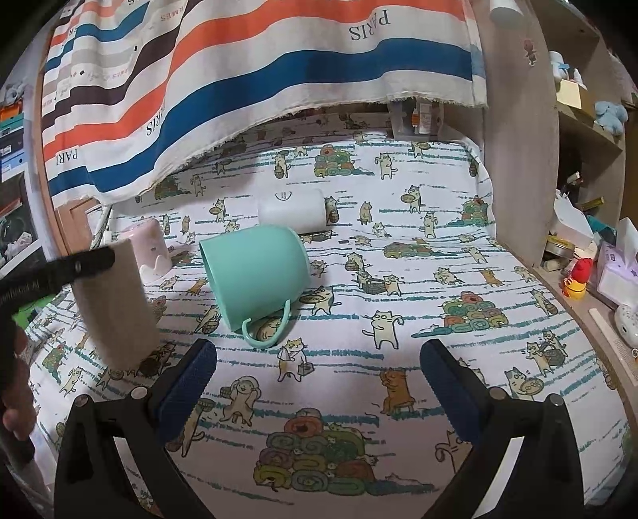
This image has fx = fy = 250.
[request] Estimate the distance from the camera to point (149,199).
[reply] approx. 48.5 cm
[request] From this vantage point, how far off is the mint green mug at (255,276)?
[reply] approx. 19.6 cm
[request] How far does the camera sit from point (173,450)?
[reply] approx. 11.9 cm
[request] Tell me the distance between the camera and point (284,212).
[reply] approx. 38.3 cm
